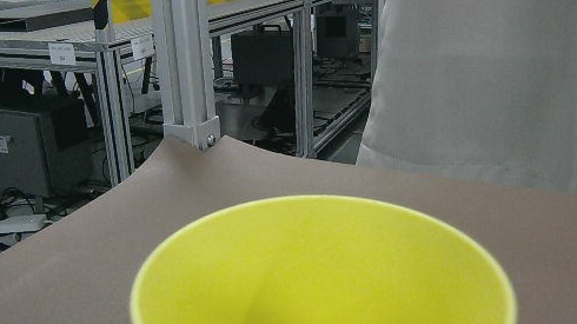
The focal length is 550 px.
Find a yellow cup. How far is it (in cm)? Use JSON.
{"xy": [303, 302], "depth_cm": 16.4}
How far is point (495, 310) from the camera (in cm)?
11.1
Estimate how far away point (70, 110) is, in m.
1.919
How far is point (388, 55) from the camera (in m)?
0.927
